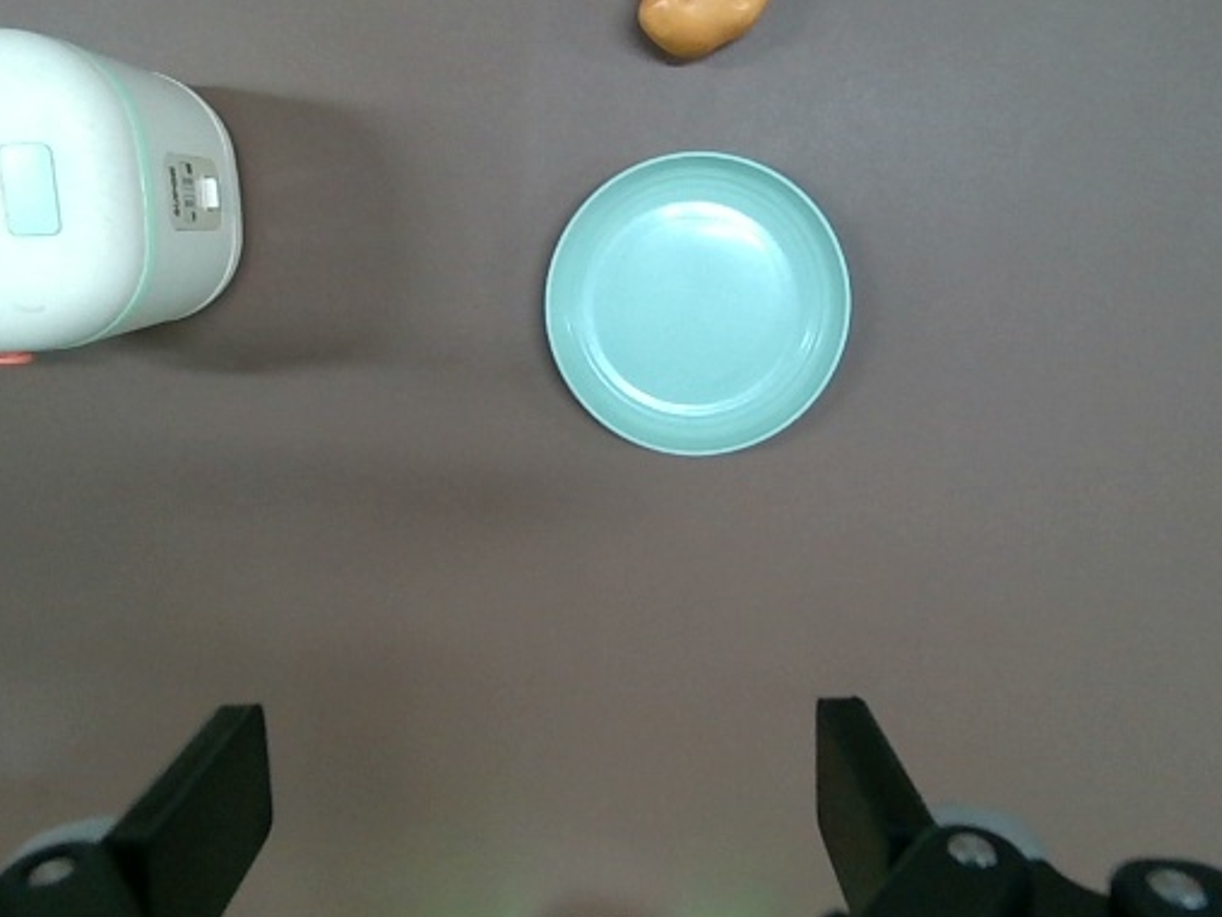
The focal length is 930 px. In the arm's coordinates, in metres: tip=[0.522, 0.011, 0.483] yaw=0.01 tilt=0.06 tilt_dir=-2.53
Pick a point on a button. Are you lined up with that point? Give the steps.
Button: at (30, 191)
Going straight down, the gripper lands at: (635, 335)
Gap right in the picture ≈ -0.289 m
Gap up in the picture ≈ 0.097 m
Picture right, in the arm's axes = (cos(yaw), sin(yaw)) = (cos(0.01), sin(0.01)) = (1.000, 0.010)
Picture up, in the arm's axes = (-sin(yaw), cos(yaw)) = (-0.010, 1.000)
Move = gap right × picture right + gap up × picture up = -0.289 × (1.000, 0.010) + 0.097 × (-0.010, 1.000) = (-0.290, 0.094) m
New position = tip + move = (0.522, 0.011) + (-0.290, 0.094) = (0.232, 0.105) m
Distance to move = √((-0.290)² + 0.094²) = 0.305 m
Lined up (within 0.02 m)? 0.305 ≥ 0.02, so no
